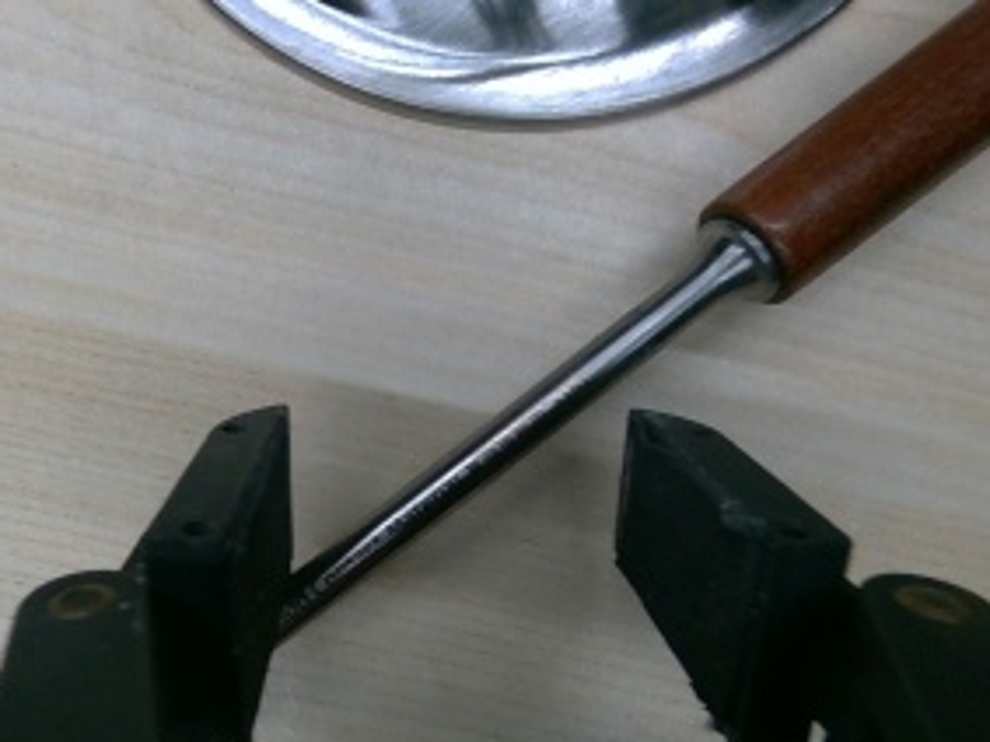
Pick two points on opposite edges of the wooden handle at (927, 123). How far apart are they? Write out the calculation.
Actual size: about 1.6 cm
Opposite edges: (889, 72), (956, 161)
Apparent size = sqrt((956 - 889)^2 + (161 - 72)^2) = 111 px
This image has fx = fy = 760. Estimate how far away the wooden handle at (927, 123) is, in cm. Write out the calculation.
Depth = focal length * actual size / apparent size = 760 * 1.6 / 111 = 11.0 cm
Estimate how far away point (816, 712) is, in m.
0.072
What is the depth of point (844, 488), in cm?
12.0
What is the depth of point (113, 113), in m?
0.125
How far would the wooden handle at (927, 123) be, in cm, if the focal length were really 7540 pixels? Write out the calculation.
Depth = focal length * actual size / apparent size = 7540 * 1.6 / 111 = 108.7 cm
